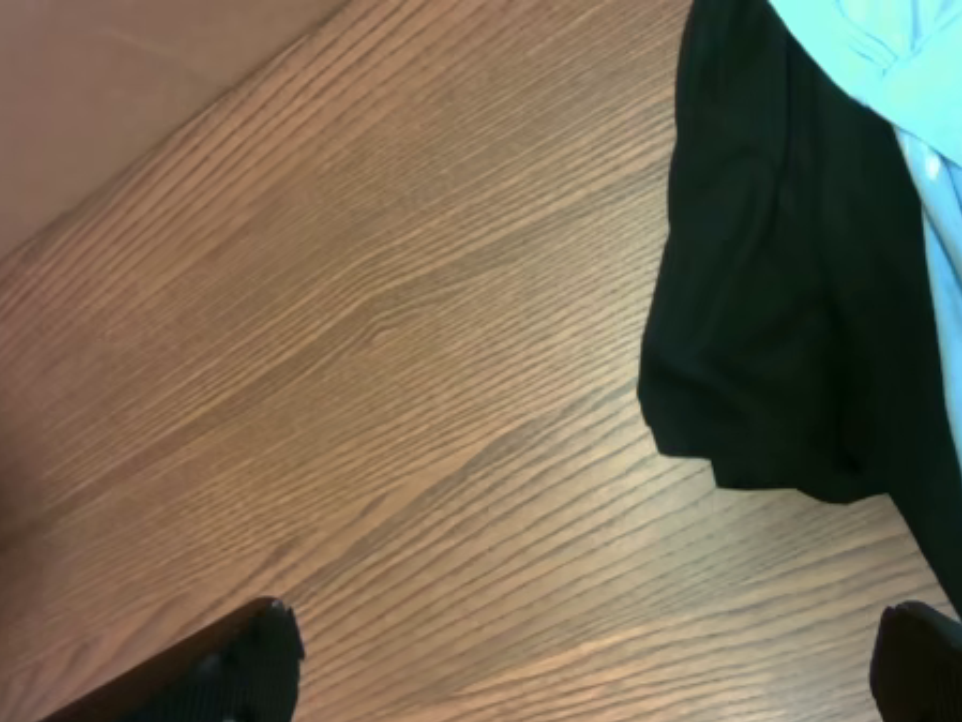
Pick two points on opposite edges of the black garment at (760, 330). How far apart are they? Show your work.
True span ~ 12.9 cm
Edge pixels: (642, 351), (930, 302)
Span in pixels = sqrt((930 - 642)**2 + (351 - 302)**2) = 292 px
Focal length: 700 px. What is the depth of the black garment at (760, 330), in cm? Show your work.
Depth = focal length * true span / span in pixels = 700 * 12.9 / 292 = 30.9 cm
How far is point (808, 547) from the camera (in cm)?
33.6
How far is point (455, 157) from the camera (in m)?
0.373
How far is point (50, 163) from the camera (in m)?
0.394
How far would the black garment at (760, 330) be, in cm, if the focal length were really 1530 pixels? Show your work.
Depth = focal length * true span / span in pixels = 1530 * 12.9 / 292 = 67.6 cm
